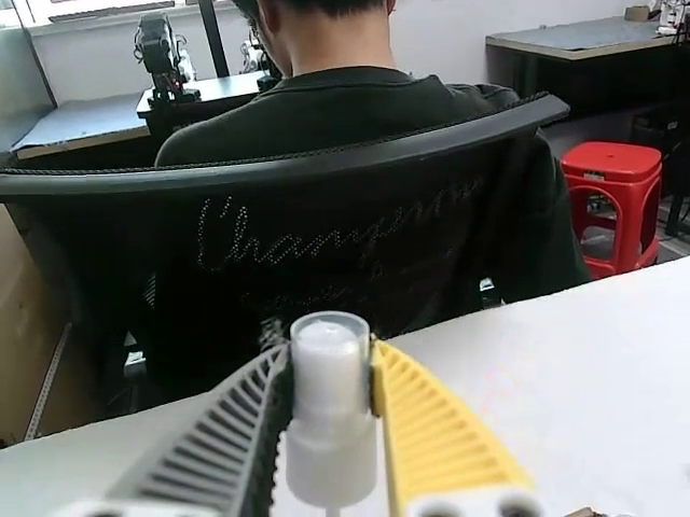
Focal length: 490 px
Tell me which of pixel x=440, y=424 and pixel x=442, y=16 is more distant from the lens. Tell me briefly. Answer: Pixel x=442, y=16 lies farther out.
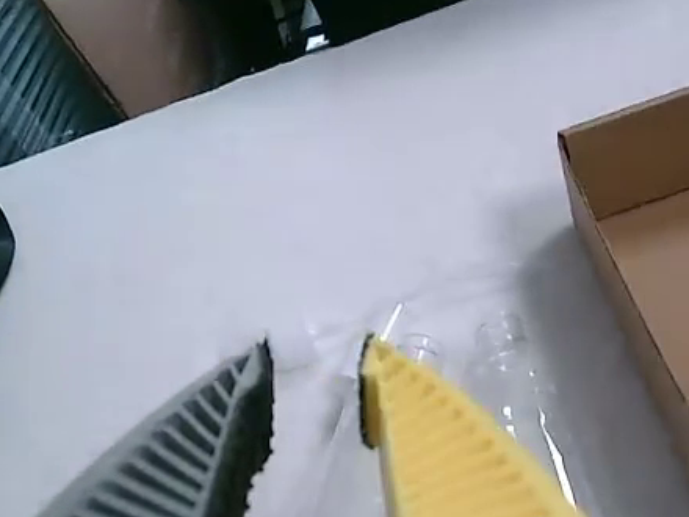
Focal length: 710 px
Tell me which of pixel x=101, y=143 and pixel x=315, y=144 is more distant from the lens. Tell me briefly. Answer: Pixel x=101, y=143 lies farther out.
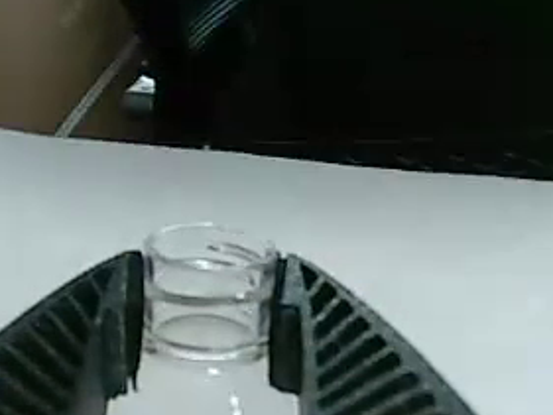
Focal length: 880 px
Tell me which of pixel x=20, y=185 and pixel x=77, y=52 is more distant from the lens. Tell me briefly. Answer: Pixel x=77, y=52 lies farther out.
